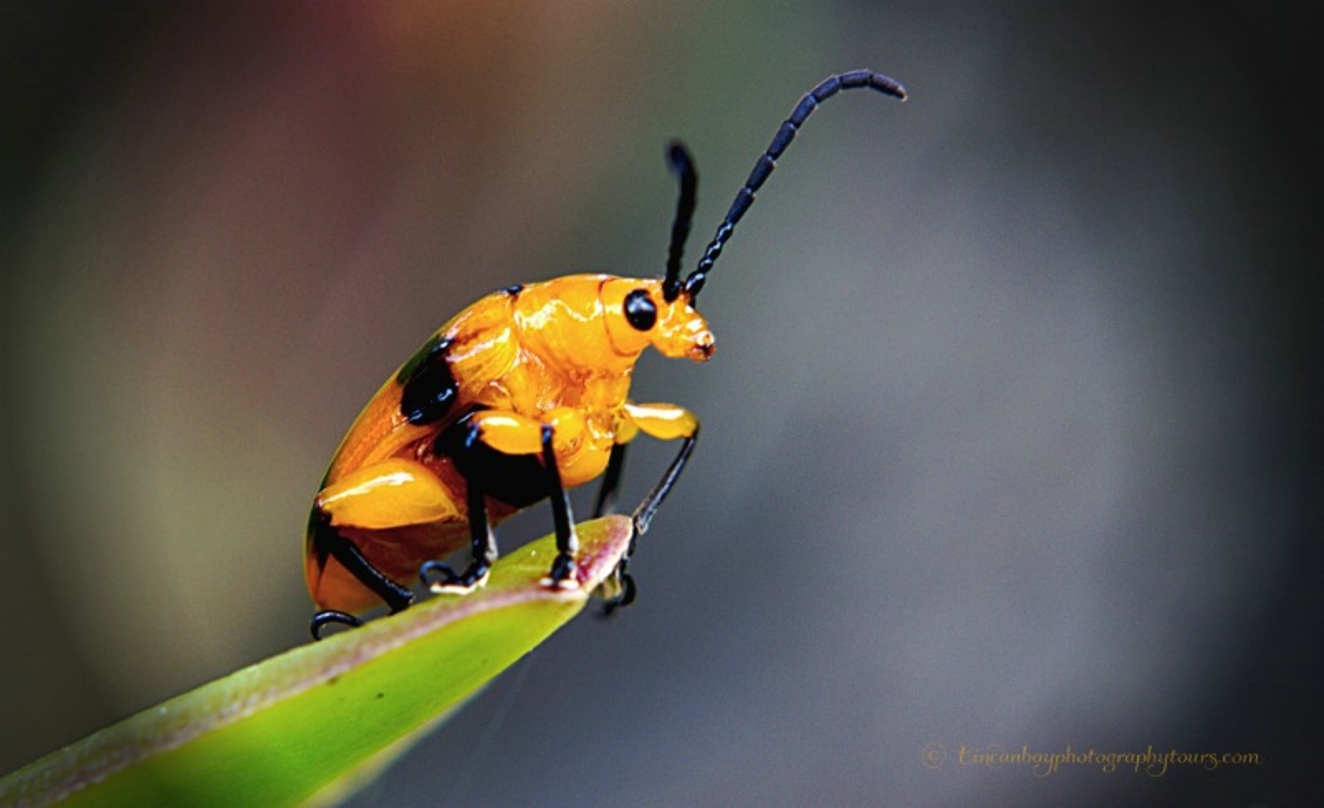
Q: In this picture, how far from the camera is the beetle seen at (x=518, y=418)? I need it in inches. A rough figure will do.
A: 1 inch.
